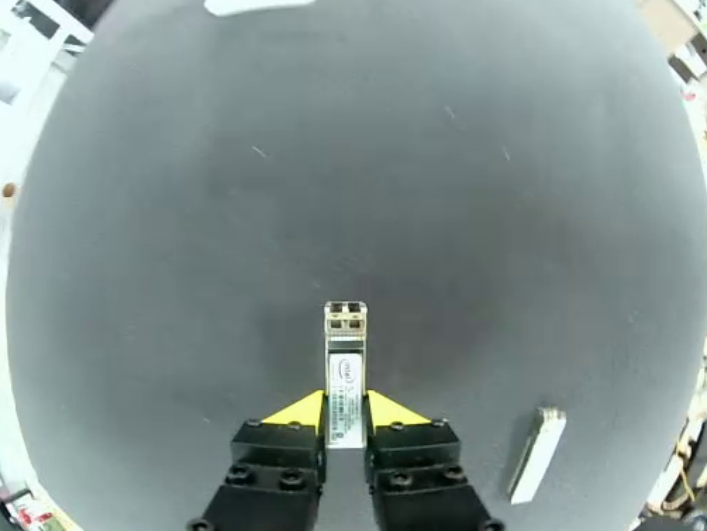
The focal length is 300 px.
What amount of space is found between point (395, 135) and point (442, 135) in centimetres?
2.3

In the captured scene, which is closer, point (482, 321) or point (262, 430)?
point (262, 430)

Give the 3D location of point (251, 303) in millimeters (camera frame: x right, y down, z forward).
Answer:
(-45, 16, 124)

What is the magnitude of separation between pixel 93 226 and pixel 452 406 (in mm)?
228

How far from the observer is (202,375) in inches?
4.80

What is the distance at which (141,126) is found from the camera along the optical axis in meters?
0.137

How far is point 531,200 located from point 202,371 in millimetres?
177

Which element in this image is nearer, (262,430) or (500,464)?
(262,430)

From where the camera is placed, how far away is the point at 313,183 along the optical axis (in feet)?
0.414

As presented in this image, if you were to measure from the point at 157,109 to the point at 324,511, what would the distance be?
25.2 centimetres

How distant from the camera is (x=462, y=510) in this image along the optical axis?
0.047 metres

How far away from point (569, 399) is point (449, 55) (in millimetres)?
194

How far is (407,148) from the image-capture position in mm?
126

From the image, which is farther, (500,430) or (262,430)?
(500,430)

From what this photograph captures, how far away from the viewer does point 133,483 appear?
11.7 cm

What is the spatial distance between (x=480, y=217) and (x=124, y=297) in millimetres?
187

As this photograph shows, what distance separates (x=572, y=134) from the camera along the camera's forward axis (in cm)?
12.2

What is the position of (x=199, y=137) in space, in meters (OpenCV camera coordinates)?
(-0.081, -0.070, 0.132)

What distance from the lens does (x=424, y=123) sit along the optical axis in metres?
0.126

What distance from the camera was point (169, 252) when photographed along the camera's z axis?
0.128 meters

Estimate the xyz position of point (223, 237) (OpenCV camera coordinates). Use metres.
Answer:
(-0.060, -0.014, 0.127)
